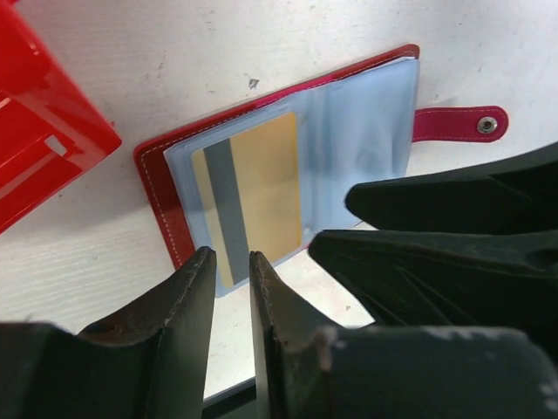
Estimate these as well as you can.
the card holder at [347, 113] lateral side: right
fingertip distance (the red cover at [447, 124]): 16.8 cm
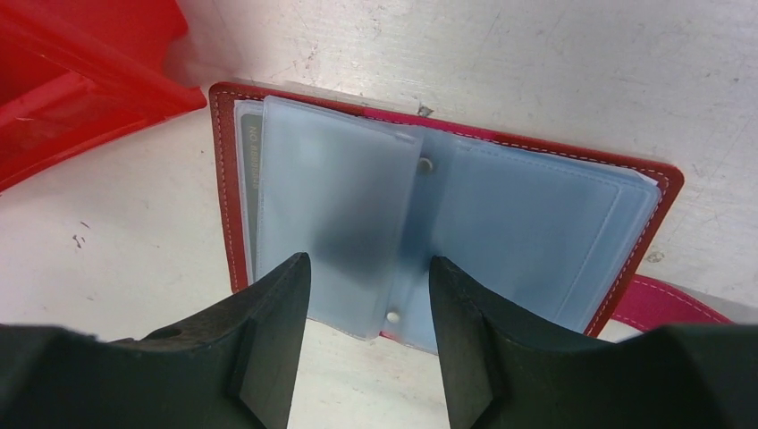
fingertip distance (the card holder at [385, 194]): 2.8 cm
